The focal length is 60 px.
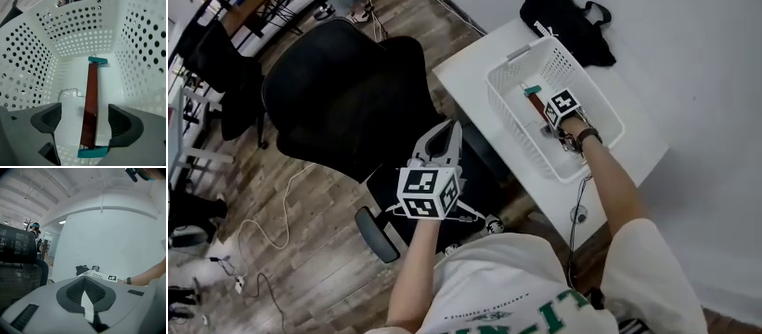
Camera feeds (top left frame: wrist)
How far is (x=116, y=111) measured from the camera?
0.061 m

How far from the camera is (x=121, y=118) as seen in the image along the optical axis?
0.050 m

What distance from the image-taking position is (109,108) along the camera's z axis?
76 mm

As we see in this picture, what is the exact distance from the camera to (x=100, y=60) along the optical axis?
0.171 m

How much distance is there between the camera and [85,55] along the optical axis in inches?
8.48

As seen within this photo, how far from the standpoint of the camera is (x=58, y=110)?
0.244 feet
